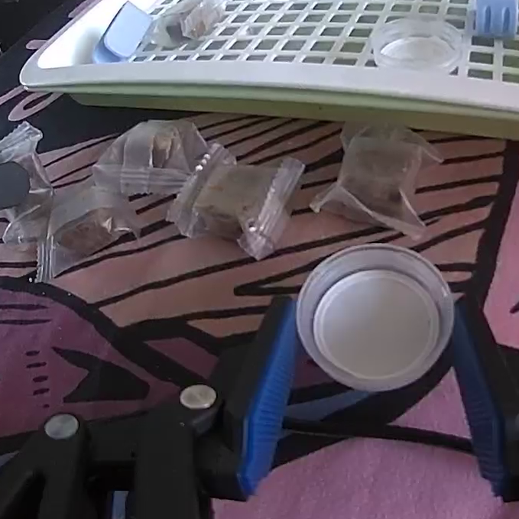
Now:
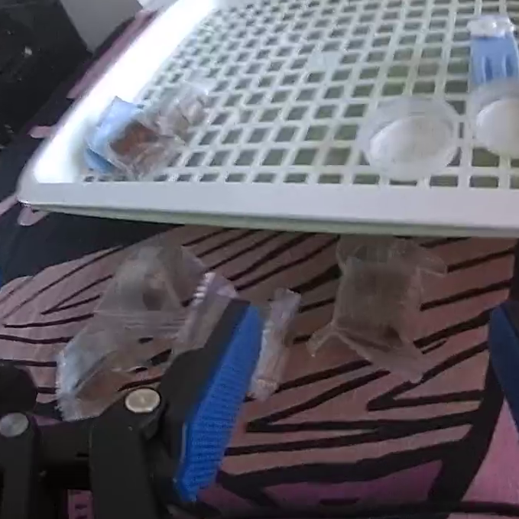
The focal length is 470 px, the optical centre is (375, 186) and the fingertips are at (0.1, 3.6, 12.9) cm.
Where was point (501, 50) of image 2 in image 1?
[502, 2]
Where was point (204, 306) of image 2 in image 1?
[208, 171]
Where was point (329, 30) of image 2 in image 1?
out of view
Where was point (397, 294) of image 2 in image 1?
[399, 166]
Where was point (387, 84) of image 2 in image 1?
[391, 16]
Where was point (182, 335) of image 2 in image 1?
[183, 193]
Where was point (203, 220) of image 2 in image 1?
[218, 93]
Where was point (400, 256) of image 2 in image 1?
[401, 139]
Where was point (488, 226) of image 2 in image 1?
[483, 105]
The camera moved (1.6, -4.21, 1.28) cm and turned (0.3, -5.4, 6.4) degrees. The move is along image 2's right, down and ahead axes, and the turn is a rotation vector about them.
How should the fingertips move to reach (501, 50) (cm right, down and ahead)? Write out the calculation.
Same point in image 1: (502, 2)
Lens distortion: too large to triangulate
Depth ≈ 19.5 cm
Right of the camera ≈ 5.5 cm
Down from the camera ≈ -6.0 cm
From the fingertips = (right, down, depth) - fingertips = (5.5, -6.0, 19.5) - (0.1, 3.6, 12.9) = (5.4, -9.6, 6.6) cm
Between the fingers? no
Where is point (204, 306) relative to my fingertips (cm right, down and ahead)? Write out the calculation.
Same point in image 1: (208, 171)
Lens distortion: too large to triangulate
Depth ≈ 15.9 cm
Right of the camera ≈ -6.2 cm
Down from the camera ≈ 4.4 cm
From the fingertips = (right, down, depth) - fingertips = (-6.2, 4.4, 15.9) - (0.1, 3.6, 12.9) = (-6.3, 0.8, 3.0) cm
Between the fingers? no
